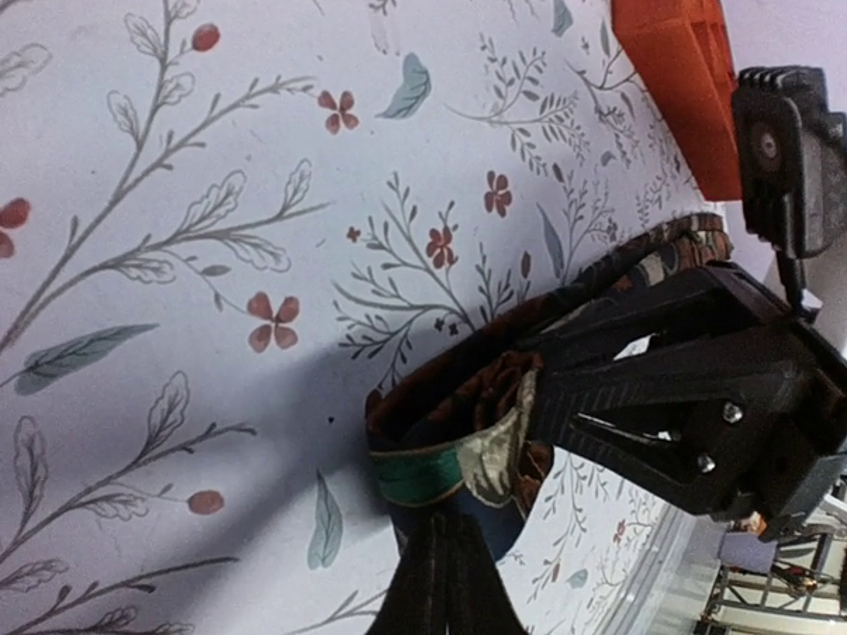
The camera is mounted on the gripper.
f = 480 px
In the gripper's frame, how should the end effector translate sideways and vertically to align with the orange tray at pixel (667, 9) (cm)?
Right: 13.7 centimetres, then up: 14.1 centimetres.

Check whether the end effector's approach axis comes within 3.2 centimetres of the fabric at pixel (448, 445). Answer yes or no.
Yes.

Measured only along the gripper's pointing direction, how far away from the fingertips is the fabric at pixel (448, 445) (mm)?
11 millimetres.

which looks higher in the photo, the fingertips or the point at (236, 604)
The fingertips.

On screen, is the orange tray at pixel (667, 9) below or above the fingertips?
Above.

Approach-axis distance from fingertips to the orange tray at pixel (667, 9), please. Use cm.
23.3 centimetres.

